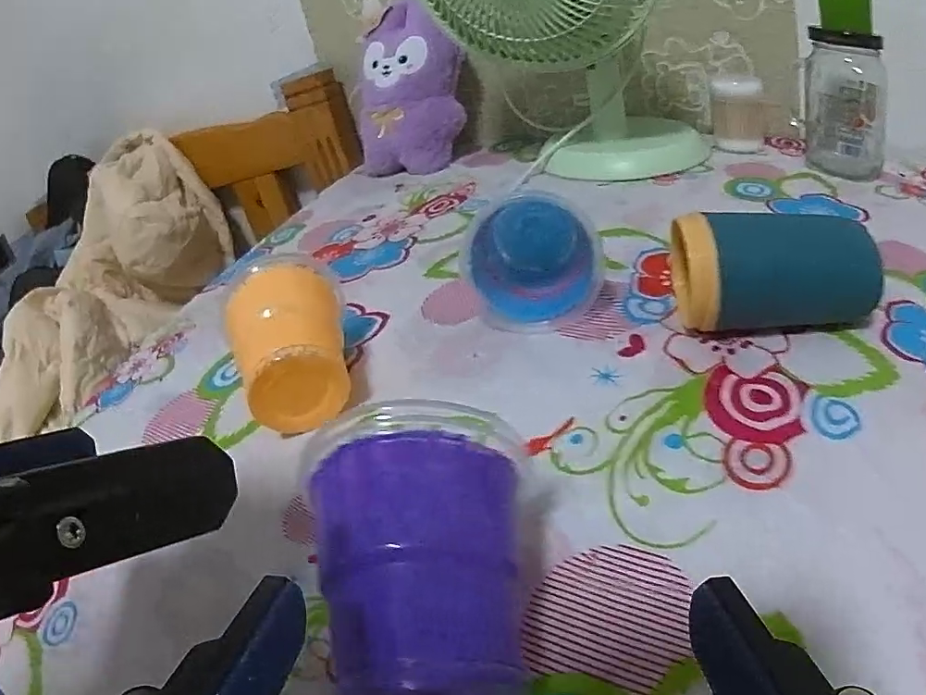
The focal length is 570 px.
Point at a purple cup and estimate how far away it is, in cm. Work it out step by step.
Position in the image: (410, 486)
Opposite edges: (318, 562), (517, 559)
Span in pixels = √((517 - 318)² + (562 - 559)²) = 199 px
True span ≈ 5.7 cm
Depth = focal length × true span / span in pixels = 570 × 5.7 / 199 = 16.3 cm
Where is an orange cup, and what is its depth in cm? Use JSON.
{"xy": [281, 318], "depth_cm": 26.8}
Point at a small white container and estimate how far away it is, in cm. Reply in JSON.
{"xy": [739, 110], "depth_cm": 46.2}
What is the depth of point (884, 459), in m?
0.198
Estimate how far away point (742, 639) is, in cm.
8.9
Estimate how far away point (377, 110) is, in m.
0.564
